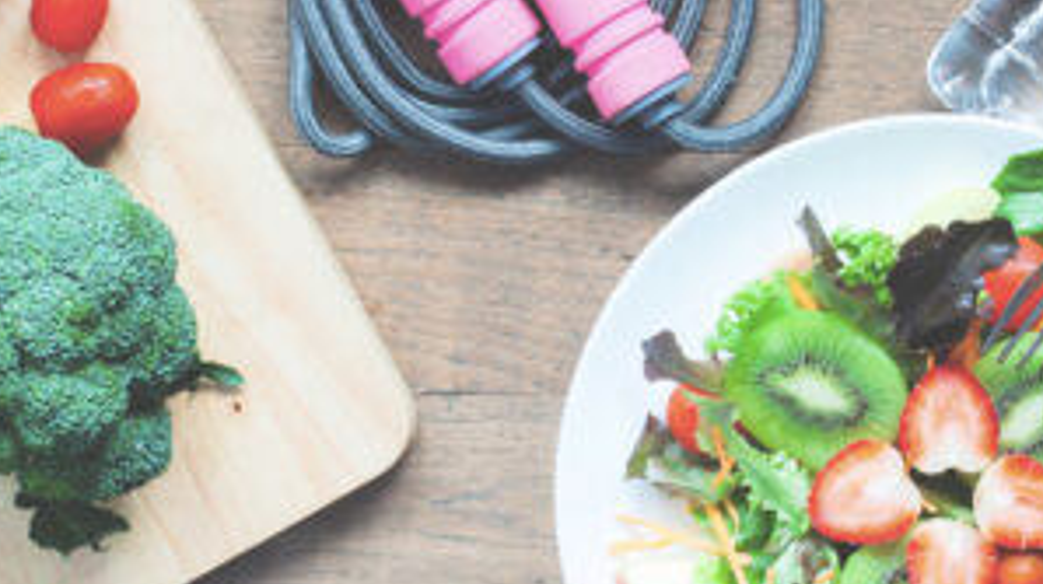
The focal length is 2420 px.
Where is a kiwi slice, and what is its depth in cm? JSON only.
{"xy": [813, 386], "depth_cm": 71.9}
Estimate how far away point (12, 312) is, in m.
0.745
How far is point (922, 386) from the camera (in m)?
0.712
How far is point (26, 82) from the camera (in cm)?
80.5
